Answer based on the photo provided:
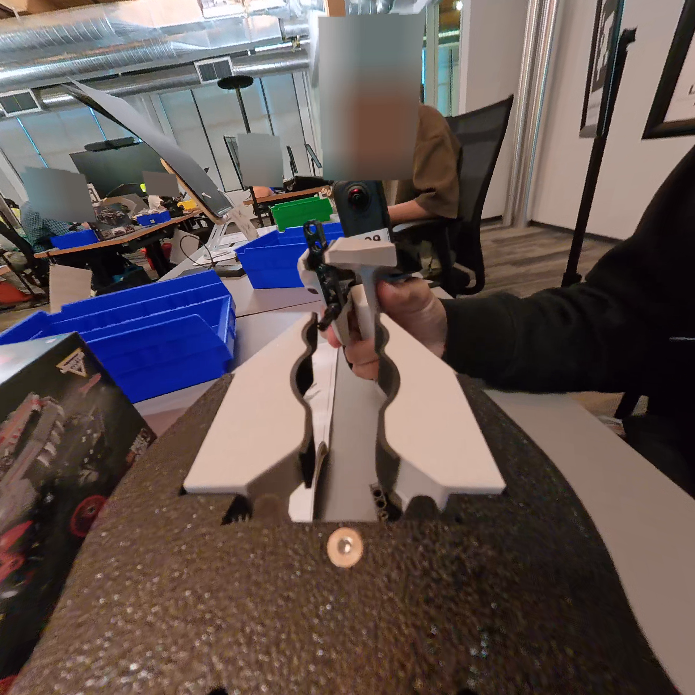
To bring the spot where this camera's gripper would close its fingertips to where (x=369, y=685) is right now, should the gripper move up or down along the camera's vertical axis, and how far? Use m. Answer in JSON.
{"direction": "down", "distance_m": 0.057}

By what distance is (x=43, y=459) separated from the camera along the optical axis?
8.05 inches

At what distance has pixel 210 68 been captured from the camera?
4.838 meters

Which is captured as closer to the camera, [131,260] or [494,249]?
[494,249]

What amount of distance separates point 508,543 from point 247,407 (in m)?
0.068

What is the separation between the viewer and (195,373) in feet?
1.294

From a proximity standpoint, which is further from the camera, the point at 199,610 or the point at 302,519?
the point at 302,519

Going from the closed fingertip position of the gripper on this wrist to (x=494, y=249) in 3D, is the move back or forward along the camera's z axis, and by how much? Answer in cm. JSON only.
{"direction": "forward", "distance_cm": 275.2}

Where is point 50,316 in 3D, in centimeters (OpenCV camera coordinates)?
(-48.7, -5.1, 47.8)

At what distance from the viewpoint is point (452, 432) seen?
0.076m

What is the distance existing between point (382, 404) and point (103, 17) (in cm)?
621.1

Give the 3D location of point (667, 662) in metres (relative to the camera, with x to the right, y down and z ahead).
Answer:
(0.154, 0.151, 0.140)

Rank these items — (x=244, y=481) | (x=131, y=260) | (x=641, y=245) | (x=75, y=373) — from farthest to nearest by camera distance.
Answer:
(x=131, y=260), (x=641, y=245), (x=75, y=373), (x=244, y=481)

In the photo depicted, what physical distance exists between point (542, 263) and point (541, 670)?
296.5 cm

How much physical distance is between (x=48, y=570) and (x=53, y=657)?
0.792ft

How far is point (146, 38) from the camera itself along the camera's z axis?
3.997 m

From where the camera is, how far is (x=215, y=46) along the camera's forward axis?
425.7 cm

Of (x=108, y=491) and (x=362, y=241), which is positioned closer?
(x=362, y=241)

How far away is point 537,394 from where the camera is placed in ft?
0.956

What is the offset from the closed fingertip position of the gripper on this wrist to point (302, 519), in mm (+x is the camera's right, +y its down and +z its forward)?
(-32, 137, 55)

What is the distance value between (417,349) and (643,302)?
296 millimetres

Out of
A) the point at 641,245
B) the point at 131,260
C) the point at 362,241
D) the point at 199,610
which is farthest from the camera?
the point at 131,260

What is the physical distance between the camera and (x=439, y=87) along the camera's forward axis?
422.2cm

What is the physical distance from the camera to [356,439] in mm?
282

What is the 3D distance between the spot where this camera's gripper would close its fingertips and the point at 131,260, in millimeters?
5066

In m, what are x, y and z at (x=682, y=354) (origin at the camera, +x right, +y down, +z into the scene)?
(0.295, 0.006, 0.256)
